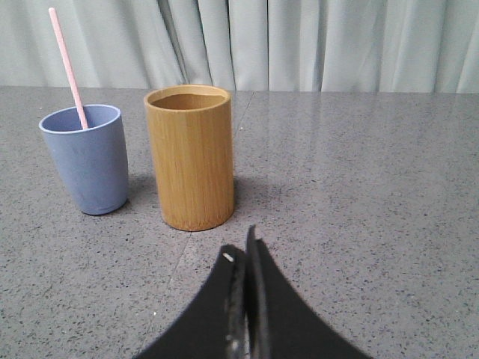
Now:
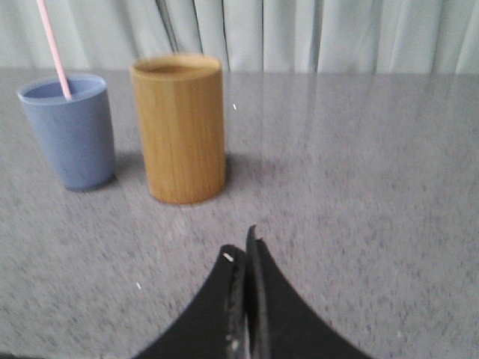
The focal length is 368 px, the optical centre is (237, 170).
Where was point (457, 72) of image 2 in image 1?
[458, 91]
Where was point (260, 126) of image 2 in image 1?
[266, 149]
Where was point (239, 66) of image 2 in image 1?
[245, 85]
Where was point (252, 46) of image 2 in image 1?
[258, 66]
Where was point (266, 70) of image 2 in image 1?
[271, 89]
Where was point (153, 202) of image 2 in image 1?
[165, 228]
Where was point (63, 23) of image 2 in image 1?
[75, 43]
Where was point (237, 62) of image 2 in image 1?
[243, 81]
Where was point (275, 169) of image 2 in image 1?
[281, 193]
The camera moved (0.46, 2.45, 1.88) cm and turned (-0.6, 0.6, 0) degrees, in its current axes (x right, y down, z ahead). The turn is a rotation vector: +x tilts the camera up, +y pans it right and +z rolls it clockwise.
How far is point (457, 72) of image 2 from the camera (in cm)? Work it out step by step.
In image 1: (458, 91)
Lens distortion: small
Corrected for the turn = (458, 91) rotated by (0.6, -0.6, 0) degrees = (453, 87)
Shift in y = 87 - 72 = 15 px
Pixels from centre = 87 - 170 = -83 px
Depth = (focal length * move down - pixels from centre * move ahead) / shift = (368 * 2.45 - (-83) * 1.88) / 15 = (901.6 - (-156.04)) / 15 = 1057.64 / 15 = 70.5 cm
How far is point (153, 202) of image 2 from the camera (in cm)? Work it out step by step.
In image 1: (165, 228)
Lens distortion: small
Corrected for the turn = (165, 228) rotated by (0.6, -0.6, 0) degrees = (161, 224)
Shift in y = 224 - 202 = 22 px
Pixels from centre = 224 - 170 = 54 px
Depth = (focal length * move down - pixels from centre * move ahead) / shift = (368 * 2.45 - 54 * 1.88) / 22 = (901.6 - 101.52) / 22 = 800.08 / 22 = 36.4 cm
